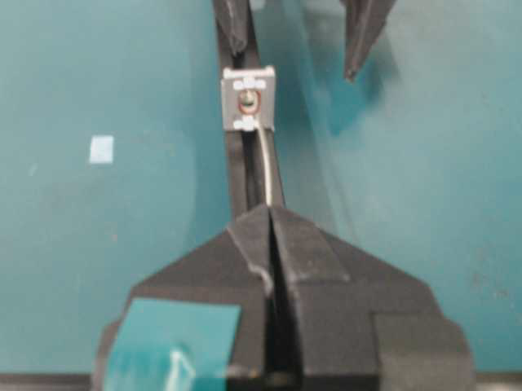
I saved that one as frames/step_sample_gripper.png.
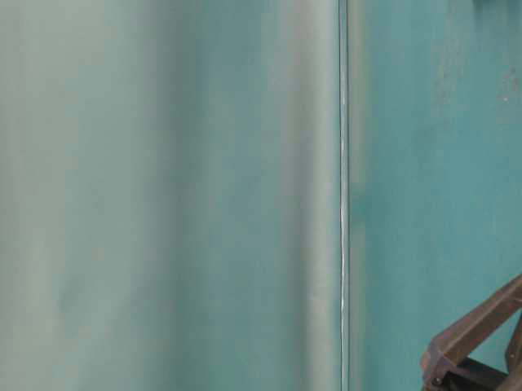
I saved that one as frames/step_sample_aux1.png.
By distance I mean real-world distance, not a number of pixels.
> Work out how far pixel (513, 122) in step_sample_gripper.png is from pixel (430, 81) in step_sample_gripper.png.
50 mm.
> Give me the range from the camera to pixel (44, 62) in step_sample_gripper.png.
296 mm.
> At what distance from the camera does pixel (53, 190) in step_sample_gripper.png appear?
237 mm.
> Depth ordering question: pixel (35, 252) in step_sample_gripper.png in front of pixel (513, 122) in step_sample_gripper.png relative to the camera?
Yes.
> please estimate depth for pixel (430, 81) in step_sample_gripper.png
302 mm.
